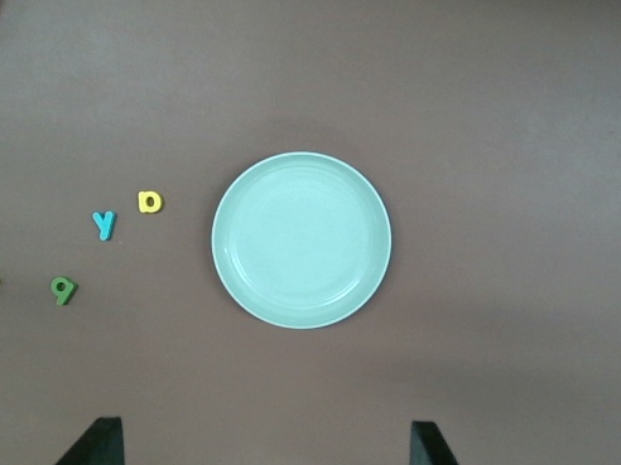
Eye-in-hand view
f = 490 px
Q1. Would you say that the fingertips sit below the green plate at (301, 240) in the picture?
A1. yes

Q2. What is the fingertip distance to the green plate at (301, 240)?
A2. around 0.403 m

